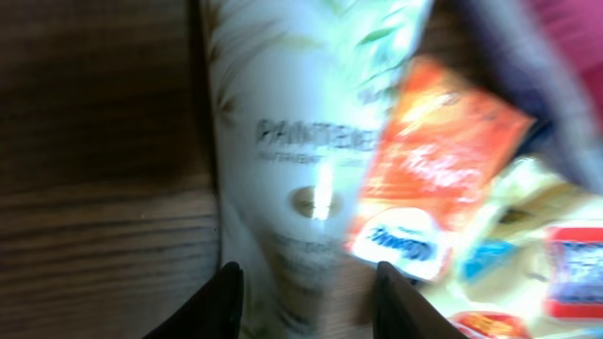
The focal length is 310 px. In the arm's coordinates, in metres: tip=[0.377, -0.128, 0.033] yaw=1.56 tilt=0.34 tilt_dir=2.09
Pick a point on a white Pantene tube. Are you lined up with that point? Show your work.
White Pantene tube: at (308, 56)
Where the gripper would land: (299, 278)
Gap right in the picture ≈ 0.001 m
Gap up in the picture ≈ 0.065 m
Picture right, in the arm's axes = (cos(yaw), sin(yaw)) = (cos(1.56), sin(1.56)) = (0.011, 1.000)
Picture up, in the arm's axes = (-sin(yaw), cos(yaw)) = (-1.000, 0.011)
Move = gap right × picture right + gap up × picture up = 0.001 × (0.011, 1.000) + 0.065 × (-1.000, 0.011) = (-0.065, 0.002) m
Target = tip + move = (0.377, -0.128) + (-0.065, 0.002) = (0.312, -0.126) m
Distance to move = √((-0.065)² + 0.002²) = 0.065 m
Lined up (within 0.02 m)? 0.065 ≥ 0.02, so no
